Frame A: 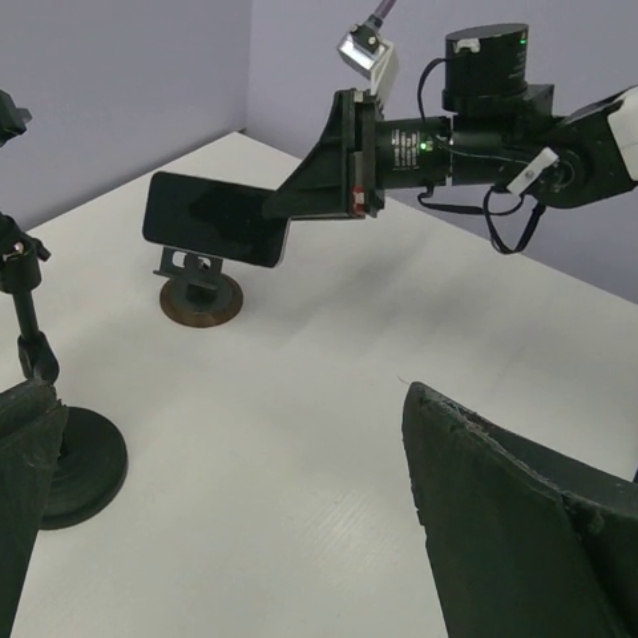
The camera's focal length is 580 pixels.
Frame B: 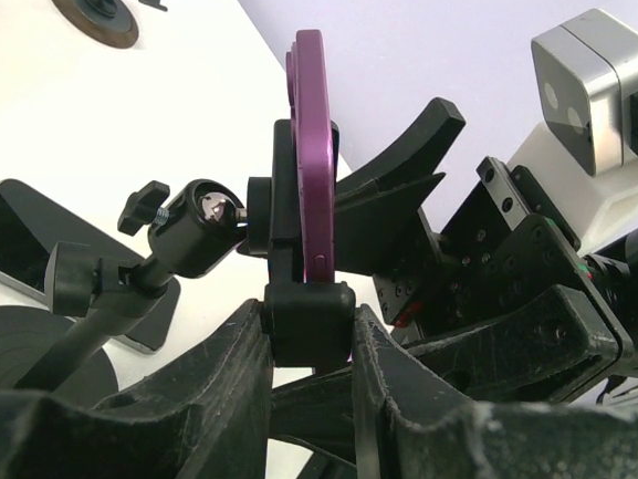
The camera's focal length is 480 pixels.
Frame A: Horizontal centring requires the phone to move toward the right.
